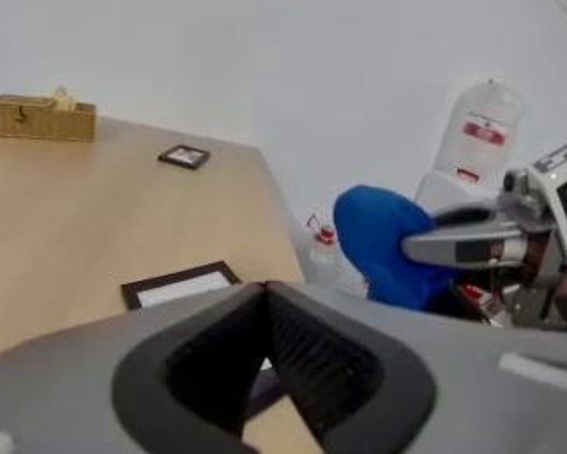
**Question:** How distant is pixel (x=394, y=204) from the cloth at (x=394, y=241)? [cm] Say it as you would aloud.
**Answer:** Three centimetres

**Question:** Which is nearer in depth, pixel (x=89, y=221) or the cloth at (x=394, y=241)?
**Answer:** The cloth at (x=394, y=241)

**Question:** Which is closer: pixel (x=278, y=112), pixel (x=387, y=325)?
**Answer:** Pixel (x=387, y=325)

**Question:** Report the point-to-point distance between pixel (x=387, y=325) and pixel (x=57, y=228). [cm] Say it as you would aloud.
**Answer:** Forty-six centimetres

